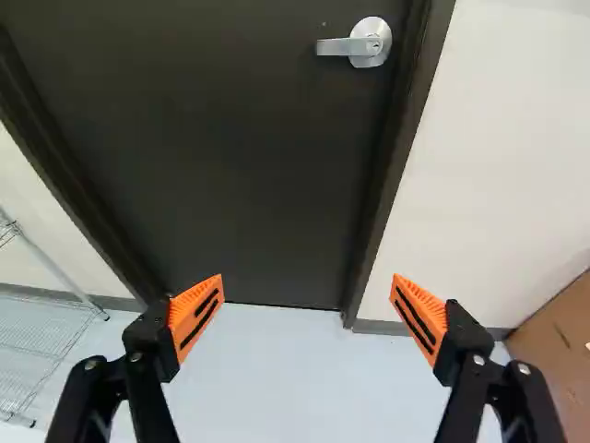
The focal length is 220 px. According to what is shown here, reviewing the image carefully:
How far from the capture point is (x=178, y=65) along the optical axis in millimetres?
487

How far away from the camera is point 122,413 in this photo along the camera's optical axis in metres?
0.748

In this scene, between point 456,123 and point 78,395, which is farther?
point 456,123

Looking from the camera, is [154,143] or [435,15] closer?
[435,15]

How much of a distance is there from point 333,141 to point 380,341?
0.846 meters

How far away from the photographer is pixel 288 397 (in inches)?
31.12

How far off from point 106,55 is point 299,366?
1105mm

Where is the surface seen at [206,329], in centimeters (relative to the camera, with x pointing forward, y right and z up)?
(97.9, -42.8, -44.4)

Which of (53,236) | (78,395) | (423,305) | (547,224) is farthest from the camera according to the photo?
(53,236)

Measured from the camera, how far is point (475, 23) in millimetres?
352

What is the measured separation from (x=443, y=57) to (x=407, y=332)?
95.2cm

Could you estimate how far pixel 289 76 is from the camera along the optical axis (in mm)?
479

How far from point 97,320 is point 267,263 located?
892 millimetres

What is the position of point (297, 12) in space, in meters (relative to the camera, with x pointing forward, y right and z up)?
(0.413, -0.011, 0.417)

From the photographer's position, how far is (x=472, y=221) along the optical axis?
1.963 ft

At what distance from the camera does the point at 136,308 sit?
105.6 cm

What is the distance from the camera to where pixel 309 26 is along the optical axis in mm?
424

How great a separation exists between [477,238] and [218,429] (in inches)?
40.12

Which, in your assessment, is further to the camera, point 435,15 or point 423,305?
point 435,15

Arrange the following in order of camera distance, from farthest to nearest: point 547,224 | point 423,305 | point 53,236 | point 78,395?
point 53,236 > point 547,224 > point 423,305 > point 78,395

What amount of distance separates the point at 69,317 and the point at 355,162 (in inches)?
57.81

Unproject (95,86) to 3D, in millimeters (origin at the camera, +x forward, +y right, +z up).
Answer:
(528, -514, 358)

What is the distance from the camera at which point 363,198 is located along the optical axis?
0.657 meters
